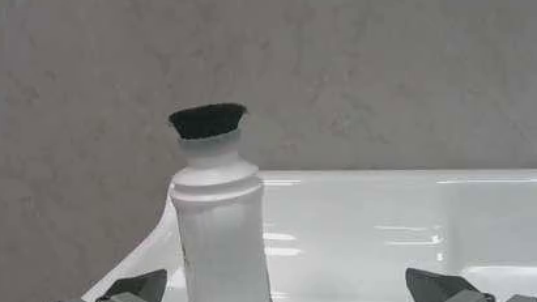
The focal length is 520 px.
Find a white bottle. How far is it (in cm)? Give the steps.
Location: (216, 192)
Opposite edges: (177, 219), (261, 212)
Size in the image = sqrt((261 - 177)**2 + (219 - 212)**2) = 84 px
Physical size ~ 3.6 cm
Distance = focal length * physical size / size in the image = 520 * 3.6 / 84 = 22.3 cm
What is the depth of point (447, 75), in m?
0.388
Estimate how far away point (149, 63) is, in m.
0.437
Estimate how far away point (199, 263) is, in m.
0.221
